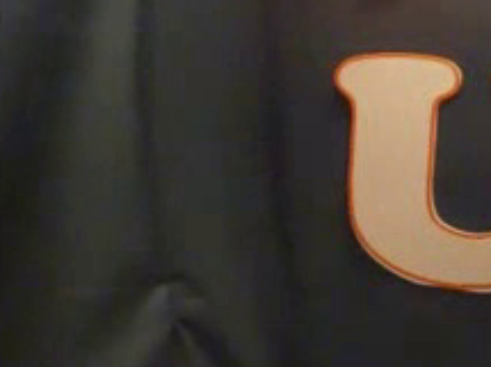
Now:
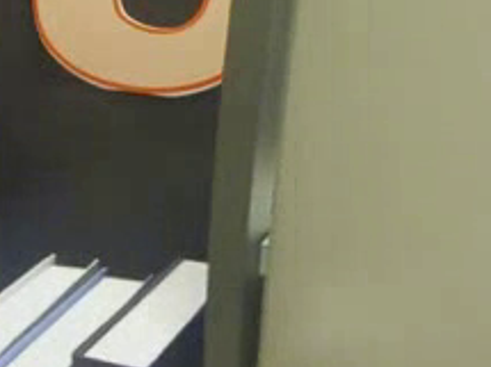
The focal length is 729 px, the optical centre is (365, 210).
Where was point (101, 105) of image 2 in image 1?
[417, 302]
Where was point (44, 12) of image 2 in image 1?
[360, 215]
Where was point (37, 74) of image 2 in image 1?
[355, 271]
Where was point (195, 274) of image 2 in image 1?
out of view
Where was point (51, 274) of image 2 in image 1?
out of view
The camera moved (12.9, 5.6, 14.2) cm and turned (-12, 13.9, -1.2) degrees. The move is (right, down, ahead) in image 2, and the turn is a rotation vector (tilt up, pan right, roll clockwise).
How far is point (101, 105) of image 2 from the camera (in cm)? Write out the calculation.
Match in image 1: (417, 302)
Lens distortion: too large to triangulate
Estimated depth ≈ 73.5 cm
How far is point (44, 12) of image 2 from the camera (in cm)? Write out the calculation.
Match in image 1: (360, 215)
Lens distortion: too large to triangulate
Estimated depth ≈ 71.7 cm
